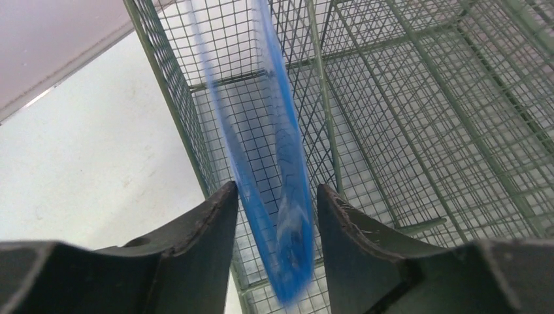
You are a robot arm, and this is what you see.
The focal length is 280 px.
Looking at this photo, what's the depth of pixel column 115, row 35?
[A] 25.7 cm
[B] 41.6 cm

[B]

Is pixel column 509, row 74 farther from the camera than pixel column 218, row 237, or is it the other way around?
[A] pixel column 218, row 237
[B] pixel column 509, row 74

[B]

what's the real distance pixel column 262, row 187 to pixel column 218, row 237
[A] 11.6 cm
[B] 6.4 cm
[C] 37.2 cm
[D] 20.7 cm

[D]

Distance between pixel column 115, row 35 and pixel column 509, row 74 please
[A] 15.6 cm
[B] 57.1 cm
[C] 29.9 cm

[B]

What's the camera depth reading for pixel column 473, row 81?
[A] 37.6 cm
[B] 25.1 cm

[A]

Is pixel column 271, row 180 nearer to the camera than pixel column 456, row 45, or the other way round?
[A] pixel column 271, row 180
[B] pixel column 456, row 45

[A]

In this picture, how far from the camera is pixel column 262, row 187?
[A] 31.3 cm
[B] 67.4 cm

[A]

